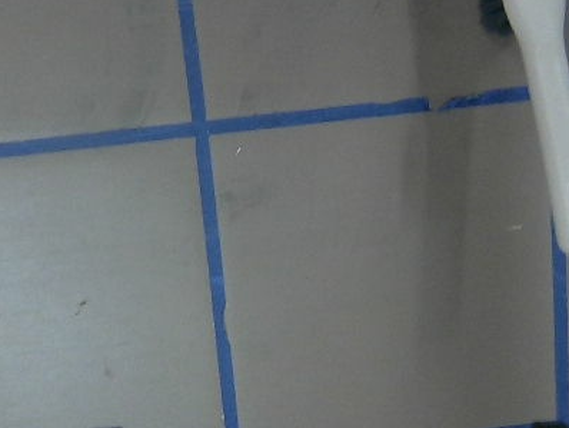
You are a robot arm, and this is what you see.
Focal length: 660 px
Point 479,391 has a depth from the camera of 48.0 centimeters.
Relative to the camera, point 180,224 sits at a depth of 45.0 centimeters.
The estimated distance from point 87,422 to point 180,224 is 15.9 centimeters.
